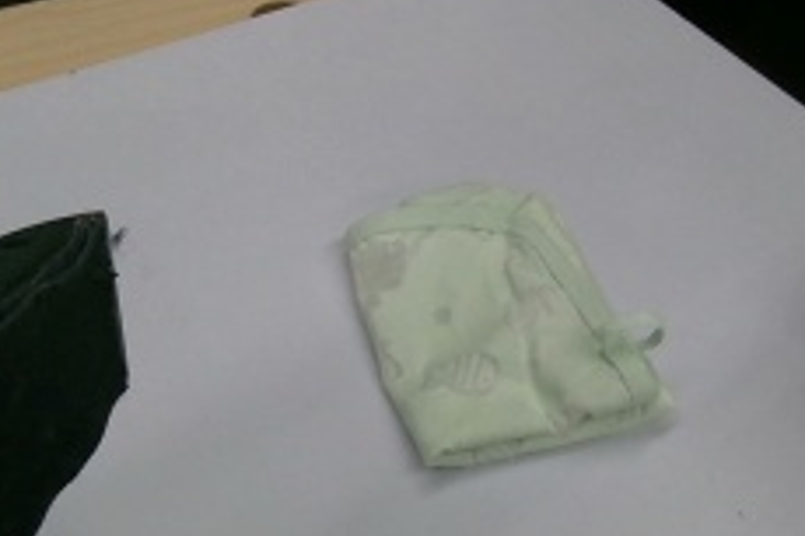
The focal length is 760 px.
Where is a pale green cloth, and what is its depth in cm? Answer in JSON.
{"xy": [516, 373], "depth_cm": 31.5}
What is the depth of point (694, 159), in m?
0.46
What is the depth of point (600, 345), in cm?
32.2
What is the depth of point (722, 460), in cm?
32.9
